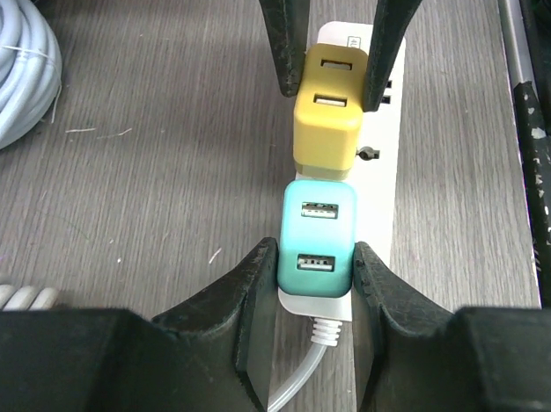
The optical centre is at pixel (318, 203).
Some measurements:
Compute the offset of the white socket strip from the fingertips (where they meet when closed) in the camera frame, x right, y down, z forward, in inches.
(1.1, -1.2, 1.5)
